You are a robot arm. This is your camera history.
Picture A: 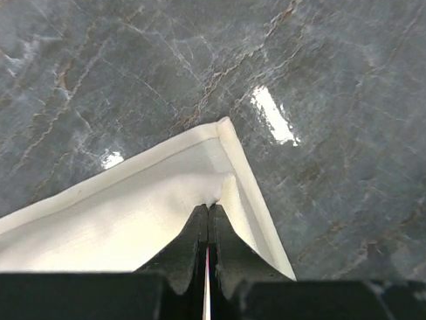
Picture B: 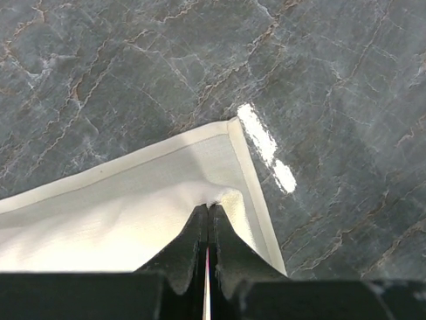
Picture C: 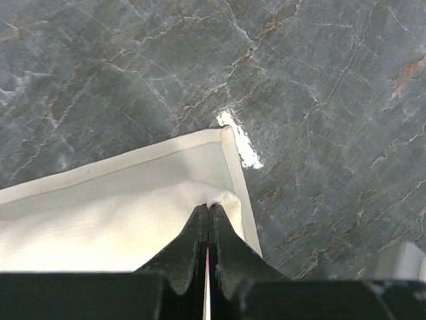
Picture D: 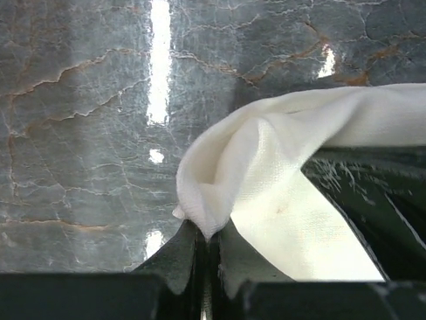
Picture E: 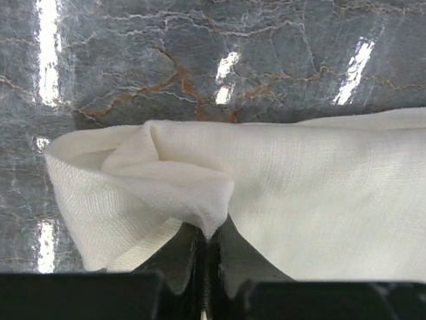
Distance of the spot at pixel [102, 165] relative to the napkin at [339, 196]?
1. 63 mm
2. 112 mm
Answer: 2
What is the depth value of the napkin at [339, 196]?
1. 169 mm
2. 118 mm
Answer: 1
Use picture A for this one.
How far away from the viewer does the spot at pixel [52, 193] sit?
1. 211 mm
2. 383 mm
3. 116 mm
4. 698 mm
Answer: 1
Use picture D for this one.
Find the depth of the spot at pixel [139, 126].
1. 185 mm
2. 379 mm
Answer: 1
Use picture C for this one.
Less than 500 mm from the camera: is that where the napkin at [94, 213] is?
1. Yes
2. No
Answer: 1
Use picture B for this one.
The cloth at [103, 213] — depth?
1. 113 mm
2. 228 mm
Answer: 2
